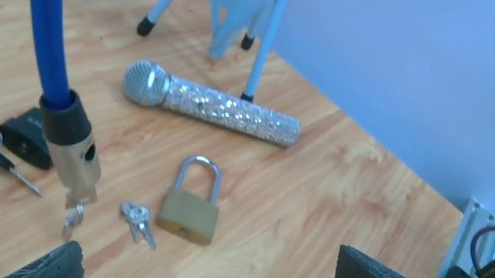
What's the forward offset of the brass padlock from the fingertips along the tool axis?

18.0cm.

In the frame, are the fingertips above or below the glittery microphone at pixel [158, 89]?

Below.

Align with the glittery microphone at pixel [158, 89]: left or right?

Left.

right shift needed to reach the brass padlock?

No.

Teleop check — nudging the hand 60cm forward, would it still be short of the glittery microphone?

No.

